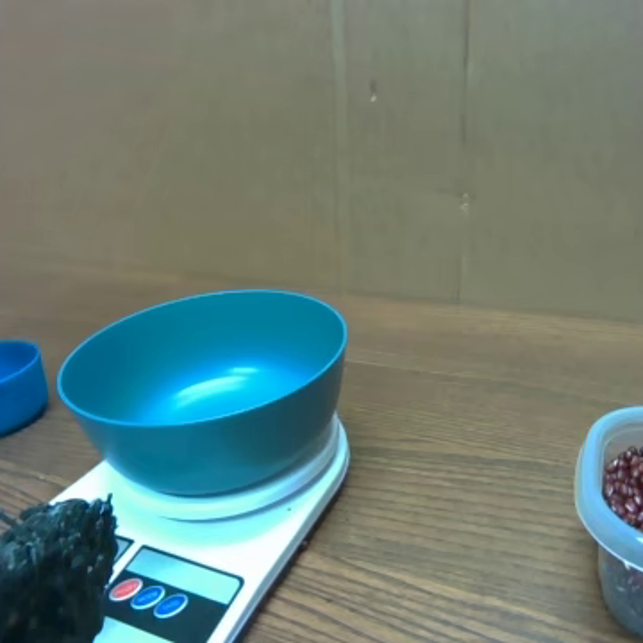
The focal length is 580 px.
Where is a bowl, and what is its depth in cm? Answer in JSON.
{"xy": [200, 384], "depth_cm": 42.0}
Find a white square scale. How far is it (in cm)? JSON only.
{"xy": [204, 547], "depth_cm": 31.1}
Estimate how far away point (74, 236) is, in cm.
83.0
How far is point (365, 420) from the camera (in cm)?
45.6
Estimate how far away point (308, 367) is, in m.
0.408
